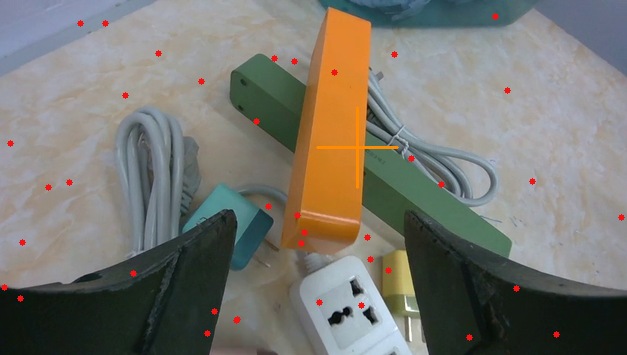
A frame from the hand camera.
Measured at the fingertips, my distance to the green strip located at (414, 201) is 0.10 metres.
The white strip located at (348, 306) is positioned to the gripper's right.
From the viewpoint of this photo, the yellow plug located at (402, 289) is 0.22 metres away.
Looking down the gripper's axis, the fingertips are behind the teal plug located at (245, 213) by 0.04 metres.
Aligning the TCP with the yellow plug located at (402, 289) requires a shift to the right.
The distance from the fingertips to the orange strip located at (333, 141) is 0.04 metres.
